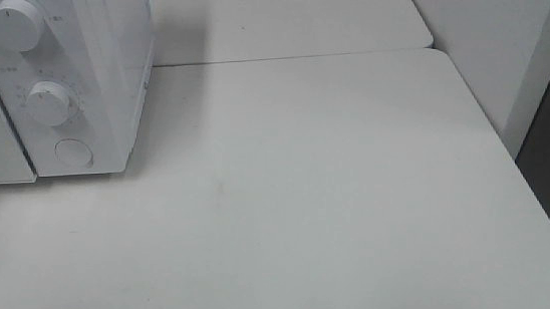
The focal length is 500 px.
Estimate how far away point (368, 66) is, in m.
0.660
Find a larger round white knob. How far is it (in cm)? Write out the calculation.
Pixel: (48, 97)
Edges: (48, 81), (48, 125)
Apparent span = 125 - 81 = 44 px
Real span ≈ 3.9 cm
Depth = focal length * real span / apparent span = 500 * 3.9 / 44 = 44.3 cm
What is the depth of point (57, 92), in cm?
44.6
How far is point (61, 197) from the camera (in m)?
0.529
